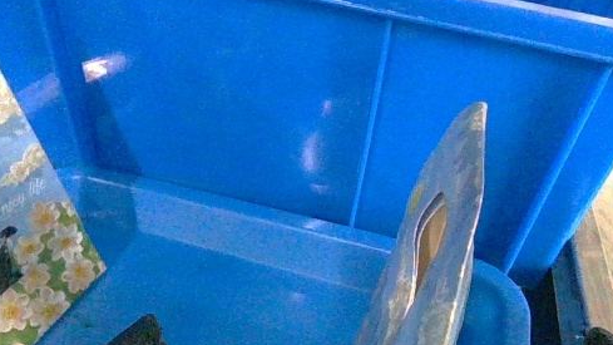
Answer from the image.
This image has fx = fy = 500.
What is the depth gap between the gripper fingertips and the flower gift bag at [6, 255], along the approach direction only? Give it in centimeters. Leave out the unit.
12.9
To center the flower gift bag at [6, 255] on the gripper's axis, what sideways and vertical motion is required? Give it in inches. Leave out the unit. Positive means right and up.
[-6.7, -2.8]
